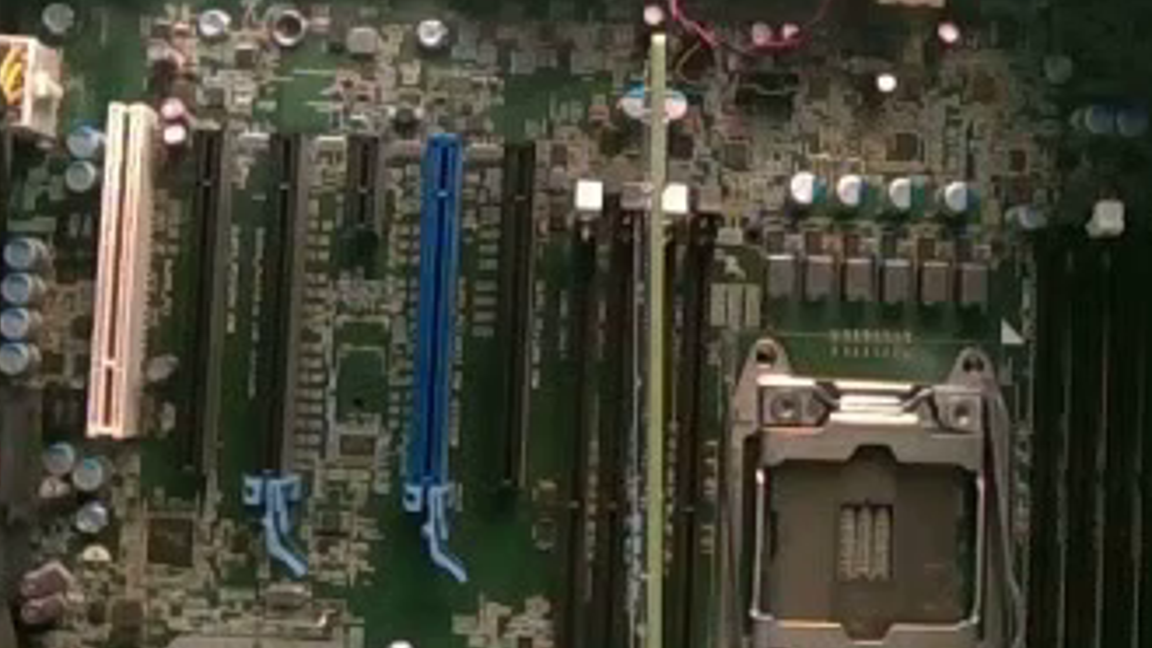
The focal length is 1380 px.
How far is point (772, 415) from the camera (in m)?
0.36
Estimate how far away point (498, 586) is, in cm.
36.4
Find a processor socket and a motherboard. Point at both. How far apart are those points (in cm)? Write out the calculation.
Processor socket: at (863, 544), depth ≈ 36.5 cm
Motherboard: at (334, 331), depth ≈ 36.7 cm
Gap in the image plane ≈ 15.1 cm
Depth gap = 36.7 - 36.5 = 0.2 cm
Total distance = √(gap in the image plane² + depth gap²) = √(15.1² + 0.2²) = 15.1 cm
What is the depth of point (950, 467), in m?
0.37
